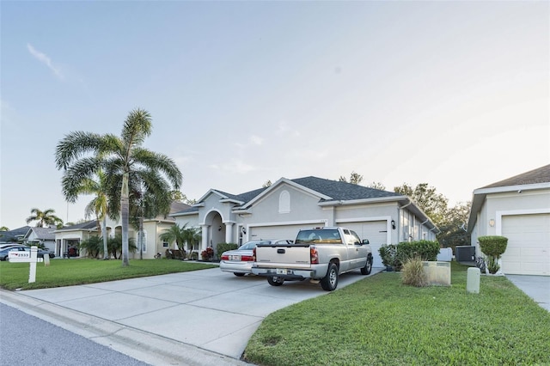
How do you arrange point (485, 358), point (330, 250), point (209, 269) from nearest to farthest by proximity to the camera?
point (485, 358) → point (330, 250) → point (209, 269)

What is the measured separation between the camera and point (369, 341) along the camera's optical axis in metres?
4.42

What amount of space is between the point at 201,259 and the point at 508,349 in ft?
68.6

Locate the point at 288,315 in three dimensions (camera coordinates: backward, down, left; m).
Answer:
(-5.99, 2.51, -0.25)

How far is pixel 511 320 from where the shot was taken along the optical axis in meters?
5.29

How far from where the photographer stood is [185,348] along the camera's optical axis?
480 centimetres

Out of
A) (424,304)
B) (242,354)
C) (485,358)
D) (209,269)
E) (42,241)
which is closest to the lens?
(485,358)

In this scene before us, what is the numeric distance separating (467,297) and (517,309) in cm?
113

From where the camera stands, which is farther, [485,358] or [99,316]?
[99,316]

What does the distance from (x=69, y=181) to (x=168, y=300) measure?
40.3ft

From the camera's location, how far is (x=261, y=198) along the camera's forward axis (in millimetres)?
19734

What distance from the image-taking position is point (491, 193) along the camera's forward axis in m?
13.1

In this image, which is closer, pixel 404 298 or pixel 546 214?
pixel 404 298

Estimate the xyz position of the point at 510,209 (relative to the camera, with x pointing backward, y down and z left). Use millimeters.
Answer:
(-12703, 1052, -9436)

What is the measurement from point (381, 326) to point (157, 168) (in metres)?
16.6

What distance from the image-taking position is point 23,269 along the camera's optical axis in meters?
17.1

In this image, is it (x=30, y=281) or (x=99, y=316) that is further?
(x=30, y=281)

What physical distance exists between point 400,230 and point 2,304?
1529 cm

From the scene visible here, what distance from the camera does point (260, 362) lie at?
4156mm

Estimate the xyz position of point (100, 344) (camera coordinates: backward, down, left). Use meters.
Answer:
(-5.14, 2.63, 2.84)

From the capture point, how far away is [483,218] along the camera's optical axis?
15.4 metres

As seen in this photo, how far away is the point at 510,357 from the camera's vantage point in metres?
3.78

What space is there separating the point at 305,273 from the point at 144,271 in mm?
9119
